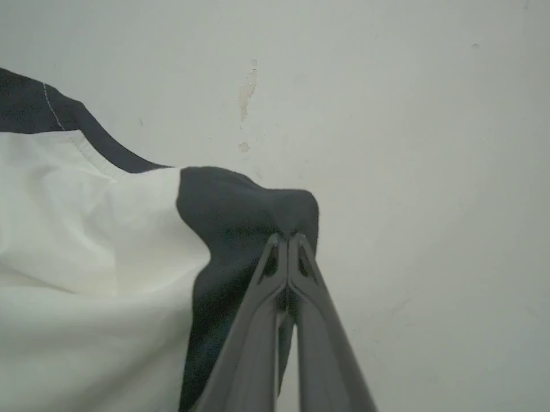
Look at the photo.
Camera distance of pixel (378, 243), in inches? The camera is 17.4 inches from pixel (378, 243).
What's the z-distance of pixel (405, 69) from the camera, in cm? Depth: 41.2 centimetres.
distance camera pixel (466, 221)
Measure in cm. I'd estimate 41.6 centimetres.
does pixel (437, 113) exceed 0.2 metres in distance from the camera yes
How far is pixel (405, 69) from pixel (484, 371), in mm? roughly 489 millimetres
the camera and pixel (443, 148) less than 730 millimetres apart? yes
